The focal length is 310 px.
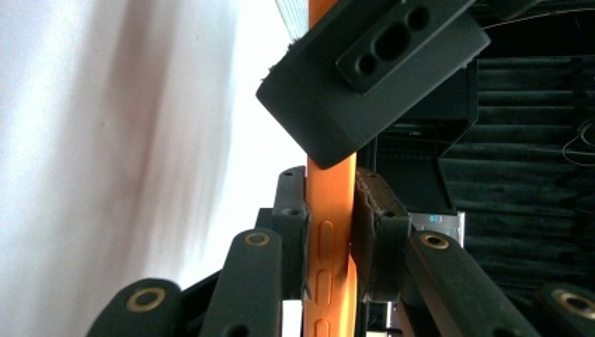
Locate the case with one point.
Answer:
(330,190)

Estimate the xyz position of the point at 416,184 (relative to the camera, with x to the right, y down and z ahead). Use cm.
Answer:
(58.0, 7.5, 147.9)

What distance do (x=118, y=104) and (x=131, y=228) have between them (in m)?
0.047

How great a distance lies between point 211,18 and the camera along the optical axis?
0.167 m

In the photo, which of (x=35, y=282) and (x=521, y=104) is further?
(x=521, y=104)

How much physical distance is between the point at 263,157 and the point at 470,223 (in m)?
1.721

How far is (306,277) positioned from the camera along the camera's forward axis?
82 mm

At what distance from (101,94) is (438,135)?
5.129 ft

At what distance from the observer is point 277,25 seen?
271 mm

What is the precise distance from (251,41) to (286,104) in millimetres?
185

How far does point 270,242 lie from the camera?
2.65 inches

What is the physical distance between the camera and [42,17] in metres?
0.085

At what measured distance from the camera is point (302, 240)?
7.5 centimetres

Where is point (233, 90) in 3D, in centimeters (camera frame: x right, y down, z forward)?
(-4.1, -5.1, 19.5)

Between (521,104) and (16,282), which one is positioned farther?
(521,104)

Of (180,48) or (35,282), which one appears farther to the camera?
(180,48)

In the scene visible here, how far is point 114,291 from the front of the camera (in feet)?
0.366

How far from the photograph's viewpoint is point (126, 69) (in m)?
0.113
